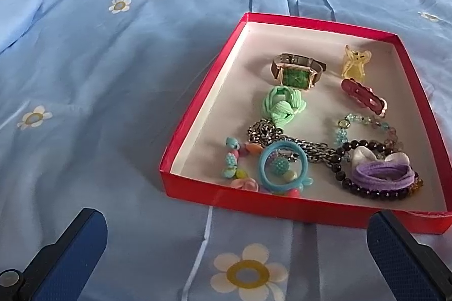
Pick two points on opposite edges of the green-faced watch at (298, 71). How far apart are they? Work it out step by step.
Actual span ~ 5.0 cm
Opposite edges: (271, 65), (320, 77)
Span in the image = sqrt((320 - 271)**2 + (77 - 65)**2) = 50 px
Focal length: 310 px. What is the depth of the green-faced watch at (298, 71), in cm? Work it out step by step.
Distance = focal length * actual span / span in the image = 310 * 5.0 / 50 = 31.0 cm
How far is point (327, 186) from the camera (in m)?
0.218
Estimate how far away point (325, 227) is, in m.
0.192
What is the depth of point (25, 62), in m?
0.435
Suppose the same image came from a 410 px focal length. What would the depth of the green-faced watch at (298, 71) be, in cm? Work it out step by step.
Distance = focal length * actual span / span in the image = 410 * 5.0 / 50 = 41.0 cm
